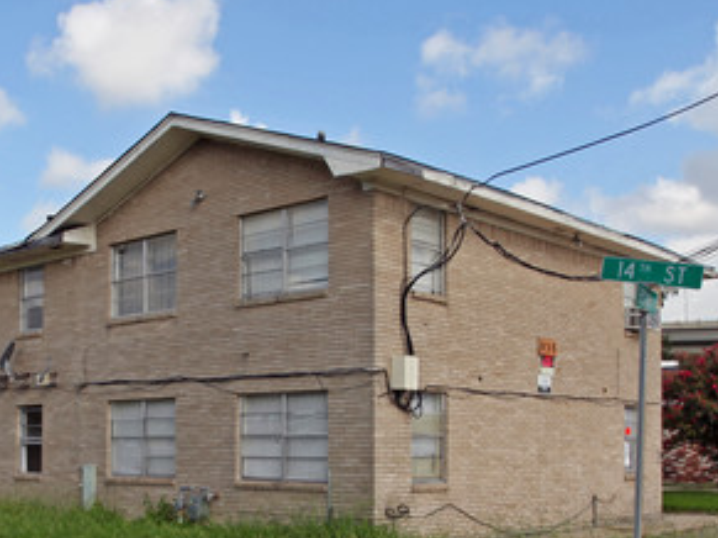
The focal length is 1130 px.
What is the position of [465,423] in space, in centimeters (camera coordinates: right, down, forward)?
(151, 225, 1674)

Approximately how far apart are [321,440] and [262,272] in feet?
9.01

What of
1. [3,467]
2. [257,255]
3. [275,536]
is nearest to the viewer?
[275,536]

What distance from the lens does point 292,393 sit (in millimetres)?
16056

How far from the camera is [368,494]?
48.5ft

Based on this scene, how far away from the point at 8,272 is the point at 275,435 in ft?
26.5

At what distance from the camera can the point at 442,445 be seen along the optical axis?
53.5 feet

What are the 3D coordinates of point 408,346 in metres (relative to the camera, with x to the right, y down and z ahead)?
(0.65, 1.06, 15.50)

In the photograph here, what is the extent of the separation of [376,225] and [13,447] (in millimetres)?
9677

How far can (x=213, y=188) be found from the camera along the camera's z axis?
17.5 m

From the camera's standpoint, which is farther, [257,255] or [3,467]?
[3,467]

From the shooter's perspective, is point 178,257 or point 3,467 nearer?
point 178,257

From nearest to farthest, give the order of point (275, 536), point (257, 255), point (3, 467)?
point (275, 536), point (257, 255), point (3, 467)

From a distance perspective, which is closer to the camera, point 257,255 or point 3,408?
point 257,255

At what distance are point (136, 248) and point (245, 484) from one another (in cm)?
486

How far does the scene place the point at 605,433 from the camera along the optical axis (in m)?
20.4

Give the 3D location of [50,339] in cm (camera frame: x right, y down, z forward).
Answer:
(-565, 129, 2024)

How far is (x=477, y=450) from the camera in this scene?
16907mm

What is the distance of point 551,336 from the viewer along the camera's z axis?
752 inches

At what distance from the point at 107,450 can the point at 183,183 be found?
474 cm

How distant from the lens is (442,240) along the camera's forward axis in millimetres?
16723

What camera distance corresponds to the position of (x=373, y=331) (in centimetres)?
1512

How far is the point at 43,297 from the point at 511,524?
30.8ft
